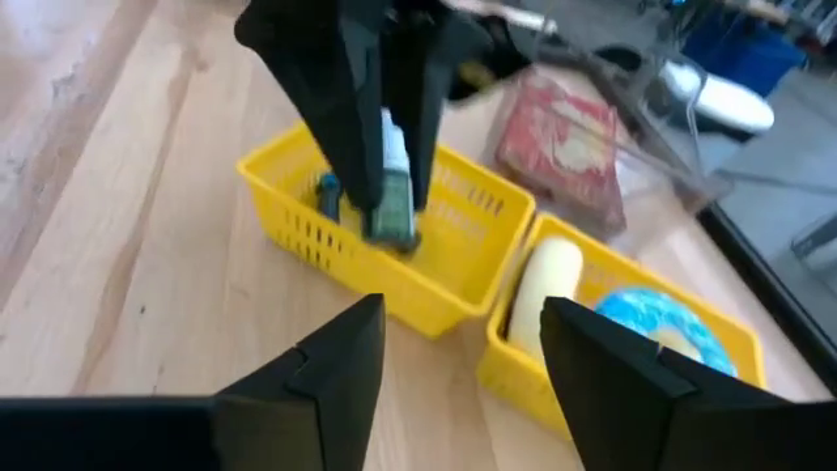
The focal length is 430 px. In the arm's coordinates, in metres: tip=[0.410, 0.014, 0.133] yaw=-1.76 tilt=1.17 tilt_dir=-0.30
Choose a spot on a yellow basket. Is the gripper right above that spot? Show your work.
Yellow basket: pixel (513, 374)
Spot straight below the gripper: (370, 469)
Gap right in the image ~ 0.063 m
Gap up in the image ~ 0.039 m
Image right, in the arm's axes = (cos(yaw), sin(yaw)) = (cos(-1.76), sin(-1.76)) = (-0.188, -0.982)
Image up, in the arm's axes = (-sin(yaw), cos(yaw)) = (0.982, -0.188)
Move = gap right * image right + gap up * image up = 0.063 * (-0.188, -0.982) + 0.039 * (0.982, -0.188) = (0.026, -0.069) m
New position = tip + move = (0.410, 0.014) + (0.026, -0.069) = (0.436, -0.055) m
Length of the move = sqrt(0.026**2 + (-0.069)**2) = 0.074 m
Lined up (within 0.02 m)? 0.074 >= 0.02, so no
